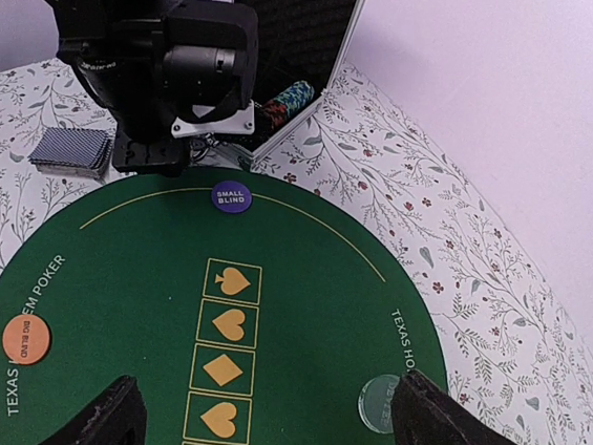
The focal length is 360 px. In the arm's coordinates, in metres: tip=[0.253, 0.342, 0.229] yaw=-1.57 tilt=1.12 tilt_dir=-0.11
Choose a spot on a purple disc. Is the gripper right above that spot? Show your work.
Purple disc: pixel (231, 195)
Where the gripper would land: (212, 432)
Offset right in the picture ≈ 0.008 m
Offset up in the picture ≈ 0.253 m
Picture right, in the arm's axes = (cos(yaw), sin(yaw)) = (cos(-1.57), sin(-1.57)) = (0.001, -1.000)
Picture up, in the arm's axes = (-sin(yaw), cos(yaw)) = (1.000, 0.001)
Move = offset right × picture right + offset up × picture up = 0.008 × (0.001, -1.000) + 0.253 × (1.000, 0.001) = (0.253, -0.008) m
Goal = tip + move = (0.253, 0.342) + (0.253, -0.008) = (0.506, 0.334) m
Distance to move = √(0.253² + (-0.008)²) = 0.253 m
Lined up (within 0.02 m)? 0.253 ≥ 0.02, so no
